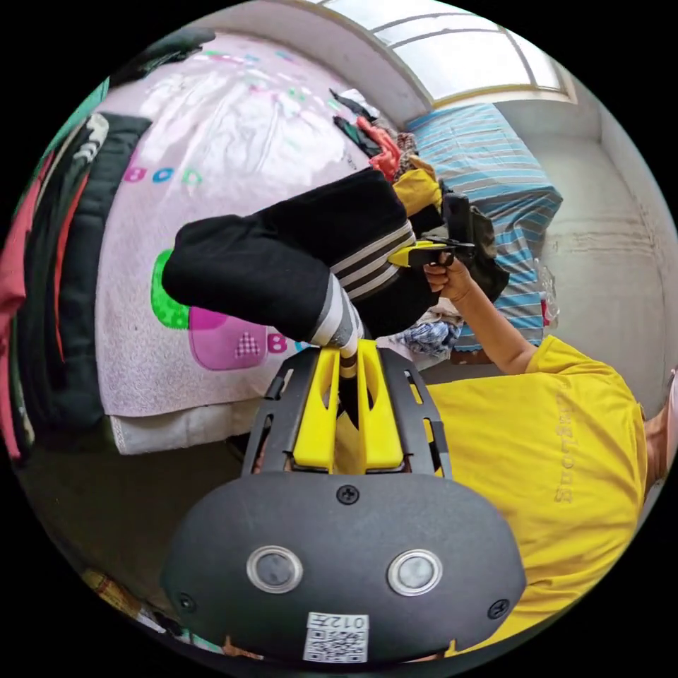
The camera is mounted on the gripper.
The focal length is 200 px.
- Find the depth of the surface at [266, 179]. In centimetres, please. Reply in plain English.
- Measured from the camera, the surface at [266, 179] is 30.2 cm away.
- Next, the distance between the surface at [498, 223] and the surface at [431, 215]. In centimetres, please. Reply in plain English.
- The straight-line distance between the surface at [498, 223] and the surface at [431, 215] is 54.1 cm.
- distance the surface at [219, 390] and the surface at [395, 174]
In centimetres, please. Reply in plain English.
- distance from the surface at [219, 390] to the surface at [395, 174] is roughly 100.0 cm
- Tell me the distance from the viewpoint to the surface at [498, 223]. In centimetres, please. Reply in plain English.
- The surface at [498, 223] lies at roughly 81.8 cm from the camera.
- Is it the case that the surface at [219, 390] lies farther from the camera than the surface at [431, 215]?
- nope
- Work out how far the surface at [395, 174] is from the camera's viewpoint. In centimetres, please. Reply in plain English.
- The distance from the camera to the surface at [395, 174] is 66.4 cm.
